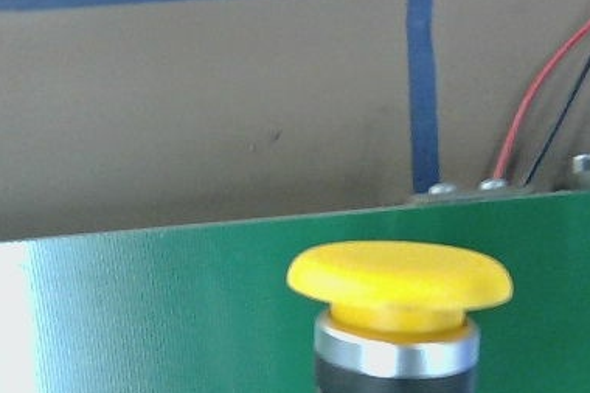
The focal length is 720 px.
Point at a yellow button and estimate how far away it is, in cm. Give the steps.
Pixel: (404, 288)
Edges: (292, 288), (511, 288)
Size in the image = 511 - 292 = 219 px
Physical size: about 4.2 cm
Depth = focal length * physical size / size in the image = 720 * 4.2 / 219 = 13.8 cm
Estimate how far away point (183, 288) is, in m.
0.205
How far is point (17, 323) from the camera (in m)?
0.206
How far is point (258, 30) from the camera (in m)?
0.269
